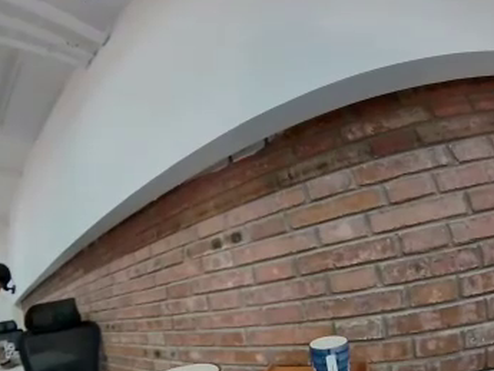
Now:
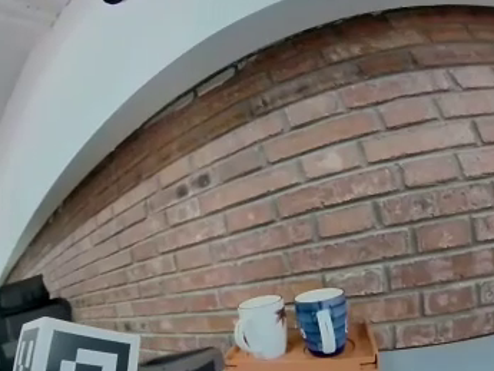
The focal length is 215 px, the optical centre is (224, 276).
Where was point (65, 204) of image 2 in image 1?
[102, 238]
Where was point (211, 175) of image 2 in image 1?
[243, 233]
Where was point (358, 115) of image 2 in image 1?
[367, 191]
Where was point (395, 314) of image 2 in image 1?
[391, 355]
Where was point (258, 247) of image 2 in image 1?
[280, 296]
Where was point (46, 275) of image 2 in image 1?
[77, 299]
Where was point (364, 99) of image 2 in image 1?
[373, 177]
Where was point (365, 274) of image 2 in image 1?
[367, 323]
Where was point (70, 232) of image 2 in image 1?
[106, 263]
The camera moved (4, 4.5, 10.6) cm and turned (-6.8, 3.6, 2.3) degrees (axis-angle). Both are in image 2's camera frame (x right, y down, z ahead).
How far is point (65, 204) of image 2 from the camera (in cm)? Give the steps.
Same point in image 1: (102, 238)
Lens distortion: too large to triangulate
Depth ≈ 86.9 cm
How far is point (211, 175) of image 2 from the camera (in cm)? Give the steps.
Same point in image 1: (243, 233)
Lens distortion: too large to triangulate
Depth ≈ 47.9 cm
